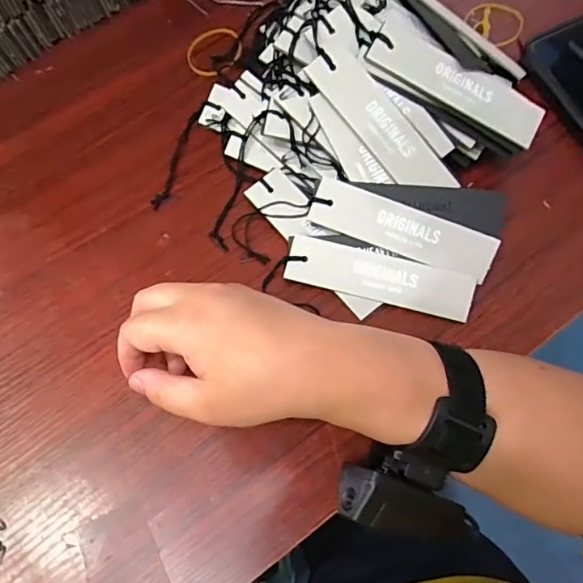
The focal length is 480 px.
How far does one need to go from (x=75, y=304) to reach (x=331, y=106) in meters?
0.22

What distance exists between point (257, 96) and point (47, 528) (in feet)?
1.06

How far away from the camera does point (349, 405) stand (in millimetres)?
232

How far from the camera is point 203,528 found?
0.28 metres

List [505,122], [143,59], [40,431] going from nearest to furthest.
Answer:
1. [40,431]
2. [505,122]
3. [143,59]

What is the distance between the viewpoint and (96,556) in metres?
0.28

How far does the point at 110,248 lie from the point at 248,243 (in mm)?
101

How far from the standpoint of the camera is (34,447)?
0.981ft

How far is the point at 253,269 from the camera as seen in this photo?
34.3cm

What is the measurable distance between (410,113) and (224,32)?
7.50 inches

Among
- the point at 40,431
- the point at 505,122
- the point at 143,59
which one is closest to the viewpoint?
the point at 40,431

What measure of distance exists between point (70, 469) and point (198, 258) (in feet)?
0.54

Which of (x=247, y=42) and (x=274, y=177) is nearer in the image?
(x=274, y=177)

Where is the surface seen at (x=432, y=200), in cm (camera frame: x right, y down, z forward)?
(9.5, -6.1, 32.9)

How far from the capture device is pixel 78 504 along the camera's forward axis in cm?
28.5

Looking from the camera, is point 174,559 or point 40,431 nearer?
point 174,559

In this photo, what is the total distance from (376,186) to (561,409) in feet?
0.58

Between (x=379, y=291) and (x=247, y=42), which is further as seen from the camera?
(x=247, y=42)

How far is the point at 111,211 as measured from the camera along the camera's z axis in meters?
0.36

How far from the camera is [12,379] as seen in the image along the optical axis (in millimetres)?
317

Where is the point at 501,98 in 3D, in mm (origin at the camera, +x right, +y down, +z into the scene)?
(142, -129, 335)

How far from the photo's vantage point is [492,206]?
0.33 metres

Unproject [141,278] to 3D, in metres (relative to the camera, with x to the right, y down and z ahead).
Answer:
(-0.108, -0.008, 0.342)
